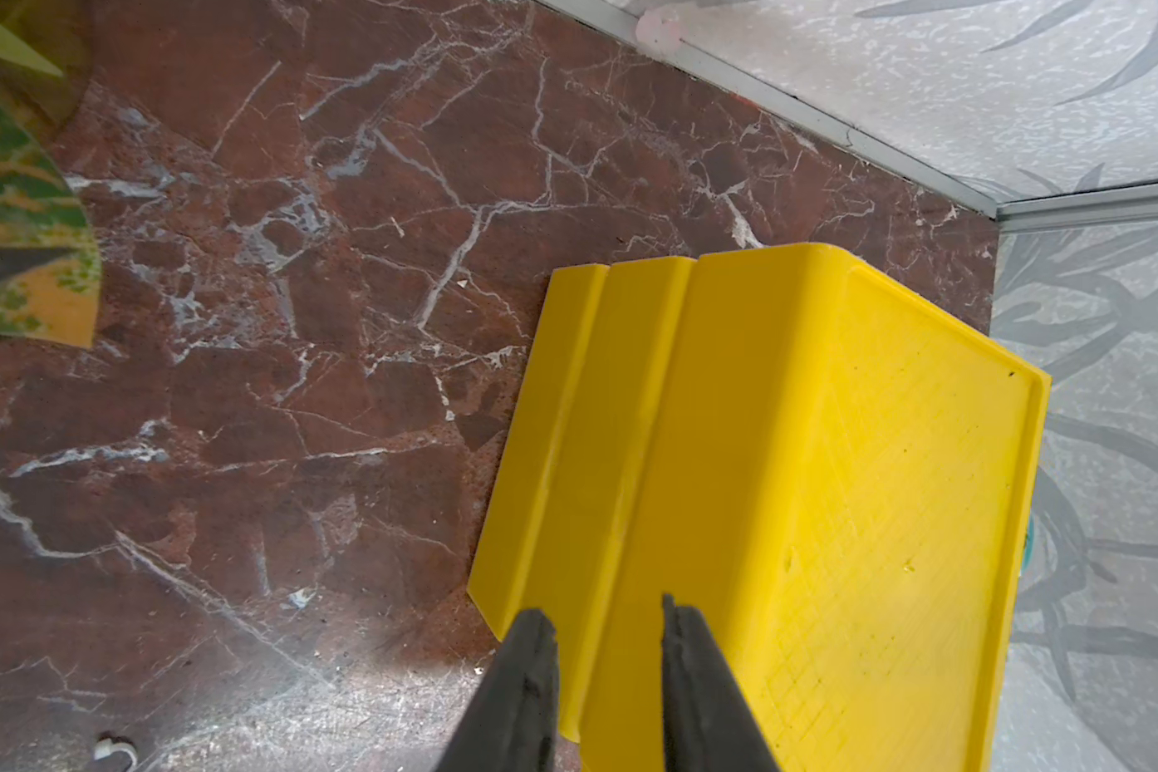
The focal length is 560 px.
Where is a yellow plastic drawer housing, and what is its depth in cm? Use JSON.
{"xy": [774, 439], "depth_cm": 18.6}
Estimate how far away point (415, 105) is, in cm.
33.7
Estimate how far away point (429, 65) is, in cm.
34.0
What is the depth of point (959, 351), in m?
0.241
